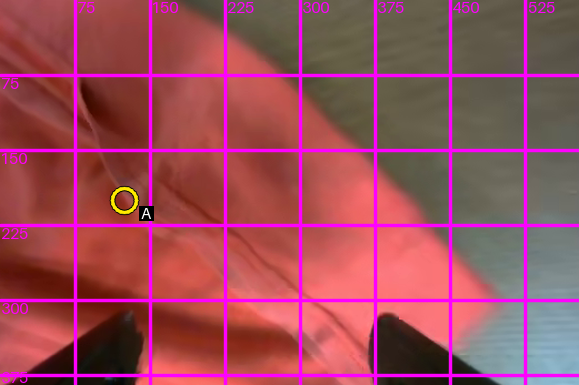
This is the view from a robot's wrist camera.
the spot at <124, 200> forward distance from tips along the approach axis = 9.8cm
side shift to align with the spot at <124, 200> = 6.8cm left
